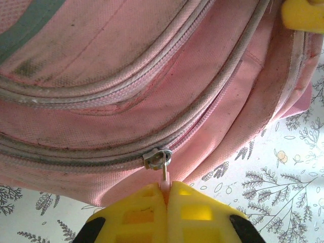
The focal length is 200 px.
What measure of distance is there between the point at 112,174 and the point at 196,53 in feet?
0.29

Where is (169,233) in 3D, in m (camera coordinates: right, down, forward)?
(0.002, 0.032, 0.056)

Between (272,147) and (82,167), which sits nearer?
(82,167)

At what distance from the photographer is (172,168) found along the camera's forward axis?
12.5 cm

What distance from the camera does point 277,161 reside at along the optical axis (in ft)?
0.66

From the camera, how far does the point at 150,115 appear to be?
0.385ft

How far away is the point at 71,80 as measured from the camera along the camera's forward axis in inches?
4.44

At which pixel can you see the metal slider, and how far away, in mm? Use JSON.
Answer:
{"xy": [156, 157], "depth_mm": 112}

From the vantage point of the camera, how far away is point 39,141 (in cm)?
11.3

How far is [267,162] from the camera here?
198 millimetres

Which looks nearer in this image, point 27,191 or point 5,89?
point 5,89

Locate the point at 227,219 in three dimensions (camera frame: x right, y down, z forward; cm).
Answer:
(2.0, 3.0, 6.1)

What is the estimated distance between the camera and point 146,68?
0.11m

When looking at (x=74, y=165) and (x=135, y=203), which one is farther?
(x=74, y=165)

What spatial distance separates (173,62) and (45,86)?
0.08 metres

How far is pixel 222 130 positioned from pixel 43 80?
0.367 feet

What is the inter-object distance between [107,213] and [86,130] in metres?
0.06

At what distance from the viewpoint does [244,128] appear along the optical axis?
0.12 m
